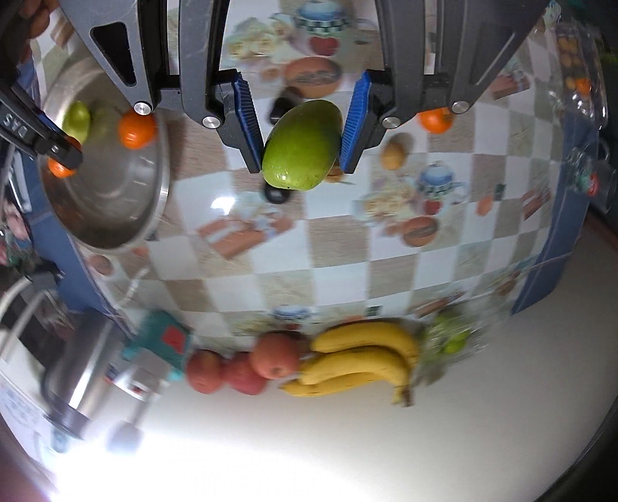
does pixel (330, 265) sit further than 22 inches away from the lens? no
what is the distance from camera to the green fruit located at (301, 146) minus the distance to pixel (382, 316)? -8.6 inches
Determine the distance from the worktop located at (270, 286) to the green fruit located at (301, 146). 8.3 inches
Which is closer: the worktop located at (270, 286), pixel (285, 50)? pixel (285, 50)
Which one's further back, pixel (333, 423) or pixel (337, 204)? pixel (333, 423)
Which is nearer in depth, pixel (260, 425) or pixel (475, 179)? pixel (475, 179)
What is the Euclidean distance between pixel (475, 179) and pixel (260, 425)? 19.5 inches
